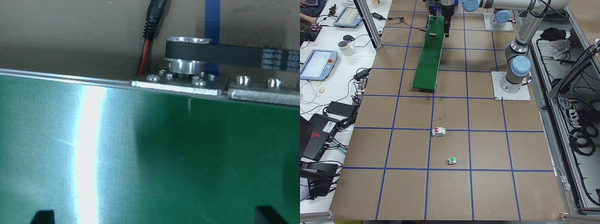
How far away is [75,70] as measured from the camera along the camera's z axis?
255mm

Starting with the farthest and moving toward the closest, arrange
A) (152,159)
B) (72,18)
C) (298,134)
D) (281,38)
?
(72,18), (281,38), (152,159), (298,134)

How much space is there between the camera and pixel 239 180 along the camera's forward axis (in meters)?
0.172

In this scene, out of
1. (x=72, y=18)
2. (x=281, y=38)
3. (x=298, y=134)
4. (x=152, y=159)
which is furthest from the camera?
(x=72, y=18)

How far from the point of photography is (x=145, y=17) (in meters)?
0.233

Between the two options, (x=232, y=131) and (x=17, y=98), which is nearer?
(x=232, y=131)

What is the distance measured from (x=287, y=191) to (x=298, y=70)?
0.060m

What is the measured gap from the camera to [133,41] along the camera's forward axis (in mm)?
239

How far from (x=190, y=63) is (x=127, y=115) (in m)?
0.050

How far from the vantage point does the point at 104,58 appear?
247 millimetres

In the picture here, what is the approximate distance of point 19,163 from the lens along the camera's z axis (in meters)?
0.204

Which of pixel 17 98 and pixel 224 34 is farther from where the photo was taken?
pixel 224 34

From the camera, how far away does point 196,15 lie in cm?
22.6

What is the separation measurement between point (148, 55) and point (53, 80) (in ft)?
0.256

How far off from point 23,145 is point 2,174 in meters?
0.027

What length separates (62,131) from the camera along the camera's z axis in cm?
19.2

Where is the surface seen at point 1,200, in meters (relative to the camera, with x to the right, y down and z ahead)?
(-0.098, 0.059, 0.213)

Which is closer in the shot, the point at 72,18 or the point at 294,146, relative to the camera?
the point at 294,146

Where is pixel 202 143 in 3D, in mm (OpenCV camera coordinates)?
(27, 16, 173)

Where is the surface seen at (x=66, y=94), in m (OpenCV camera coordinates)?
(-0.048, -0.010, 0.186)

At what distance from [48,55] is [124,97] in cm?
11.1

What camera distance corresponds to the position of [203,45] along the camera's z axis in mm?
184
